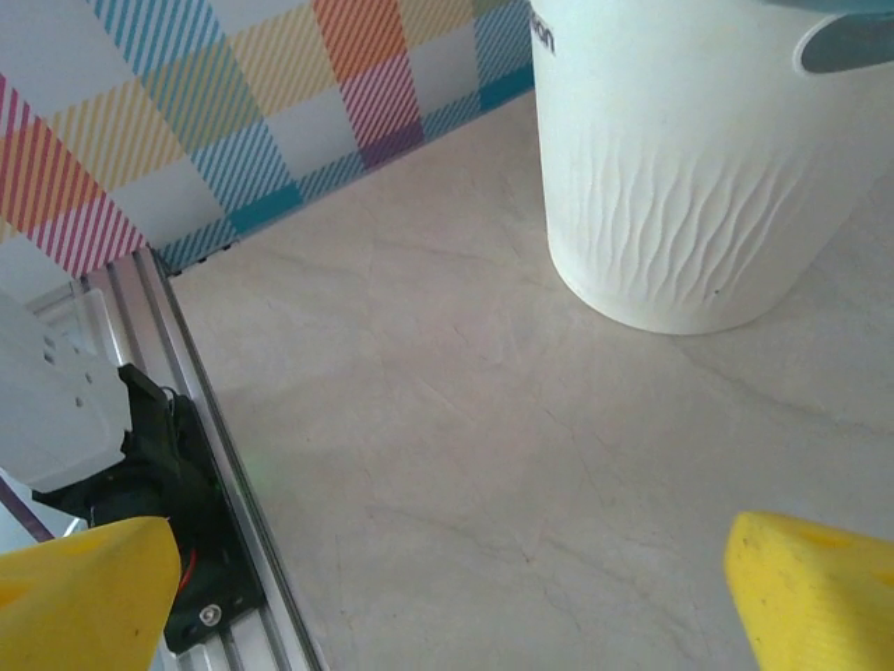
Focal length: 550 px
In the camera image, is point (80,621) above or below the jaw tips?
Point (80,621) appears below the jaw tips in the camera image.
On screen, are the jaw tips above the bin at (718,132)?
No.
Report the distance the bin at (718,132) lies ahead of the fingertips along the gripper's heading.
Around 9 in forward.
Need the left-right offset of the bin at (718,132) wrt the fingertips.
Roughly 5 in right for the bin at (718,132).
